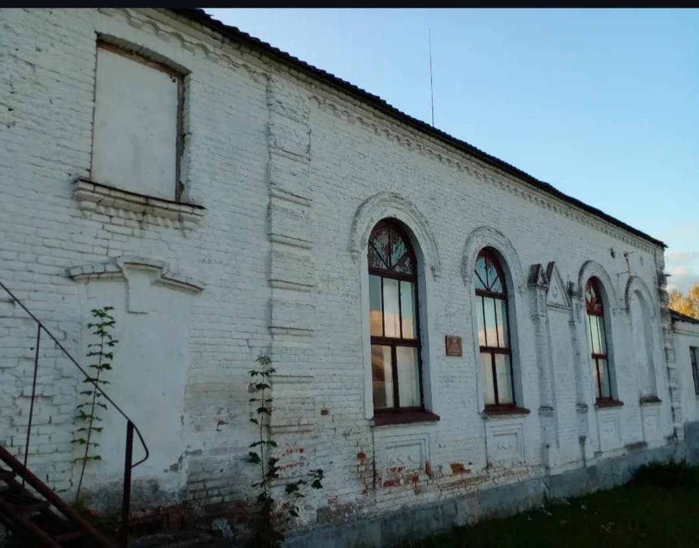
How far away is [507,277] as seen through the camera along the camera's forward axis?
434 inches

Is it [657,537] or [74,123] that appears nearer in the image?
[74,123]

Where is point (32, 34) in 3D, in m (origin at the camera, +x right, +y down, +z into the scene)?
(-2.92, -2.20, 5.46)

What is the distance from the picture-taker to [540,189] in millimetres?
12164

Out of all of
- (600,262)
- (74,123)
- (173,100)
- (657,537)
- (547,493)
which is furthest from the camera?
(600,262)

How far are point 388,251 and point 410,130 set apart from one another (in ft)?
6.56

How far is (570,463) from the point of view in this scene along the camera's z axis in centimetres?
1133

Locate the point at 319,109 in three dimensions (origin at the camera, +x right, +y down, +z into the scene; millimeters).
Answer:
(-395, -2206, 7961)

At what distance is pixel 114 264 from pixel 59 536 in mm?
2414

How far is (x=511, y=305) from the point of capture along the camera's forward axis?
10906mm

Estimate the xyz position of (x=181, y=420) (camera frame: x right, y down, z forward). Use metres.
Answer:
(-1.65, 1.45, 5.86)

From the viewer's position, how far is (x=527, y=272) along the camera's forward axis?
11406mm

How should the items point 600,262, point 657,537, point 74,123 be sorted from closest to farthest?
point 74,123
point 657,537
point 600,262

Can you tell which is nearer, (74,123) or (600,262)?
(74,123)

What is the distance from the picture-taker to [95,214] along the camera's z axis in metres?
5.59

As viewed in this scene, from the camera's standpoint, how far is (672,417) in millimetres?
15703

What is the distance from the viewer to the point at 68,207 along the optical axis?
541cm

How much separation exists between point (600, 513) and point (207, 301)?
7.66 m

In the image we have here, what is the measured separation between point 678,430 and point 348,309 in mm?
12457

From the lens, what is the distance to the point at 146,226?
5.92m

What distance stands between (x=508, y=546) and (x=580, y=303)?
6.68 meters

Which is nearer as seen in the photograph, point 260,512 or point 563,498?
point 260,512

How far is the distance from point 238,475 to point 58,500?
7.60 feet
